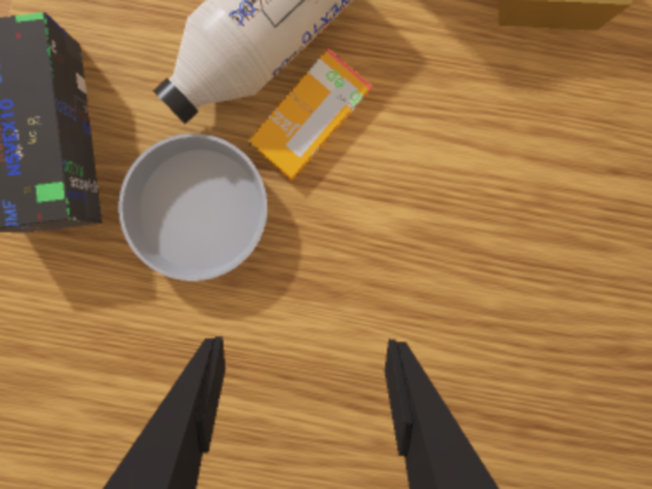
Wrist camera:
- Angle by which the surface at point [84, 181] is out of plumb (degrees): 0
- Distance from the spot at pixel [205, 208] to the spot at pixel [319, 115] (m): 0.107
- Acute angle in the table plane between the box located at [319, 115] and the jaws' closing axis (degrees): 50
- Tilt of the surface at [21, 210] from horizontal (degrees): 0
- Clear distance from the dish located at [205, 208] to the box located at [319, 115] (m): 0.011
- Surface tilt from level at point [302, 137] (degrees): 0
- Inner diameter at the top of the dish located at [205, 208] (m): 0.096
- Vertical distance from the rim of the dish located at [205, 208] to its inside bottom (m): 0.024
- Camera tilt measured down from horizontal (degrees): 87
